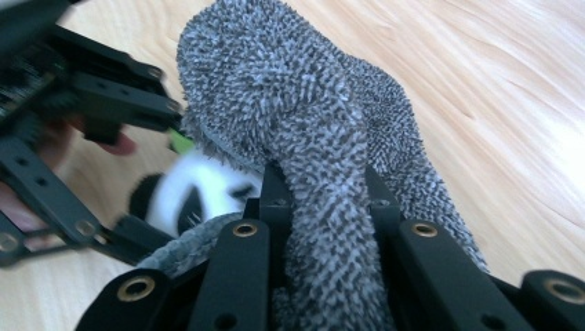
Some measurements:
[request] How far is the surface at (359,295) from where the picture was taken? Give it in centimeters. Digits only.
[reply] 6.4
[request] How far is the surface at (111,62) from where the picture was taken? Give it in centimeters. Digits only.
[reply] 16.0
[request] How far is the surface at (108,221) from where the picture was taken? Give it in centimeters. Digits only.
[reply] 21.5
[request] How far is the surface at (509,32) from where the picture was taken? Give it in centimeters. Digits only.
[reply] 25.0
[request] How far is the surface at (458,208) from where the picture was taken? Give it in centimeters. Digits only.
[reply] 20.1
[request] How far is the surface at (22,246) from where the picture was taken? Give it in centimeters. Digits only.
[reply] 11.1
